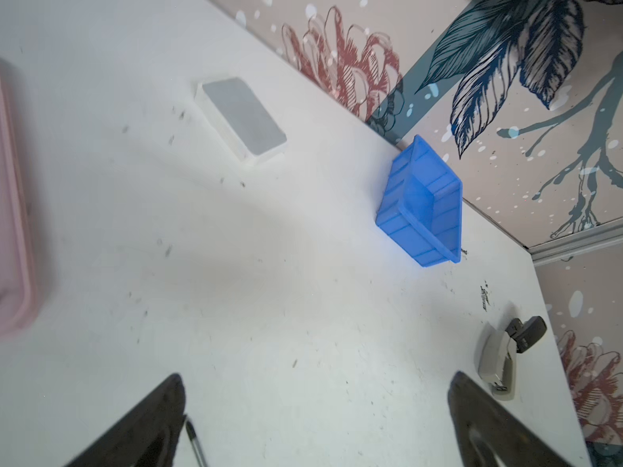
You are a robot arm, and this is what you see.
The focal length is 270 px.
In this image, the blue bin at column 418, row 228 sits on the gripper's right.
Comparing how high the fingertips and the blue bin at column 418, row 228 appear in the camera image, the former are lower.
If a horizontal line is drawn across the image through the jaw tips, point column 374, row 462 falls below it.
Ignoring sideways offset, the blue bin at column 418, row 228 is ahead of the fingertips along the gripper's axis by 28.5 centimeters.
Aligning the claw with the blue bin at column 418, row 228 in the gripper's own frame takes 15.0 centimeters right and 8.2 centimeters down.
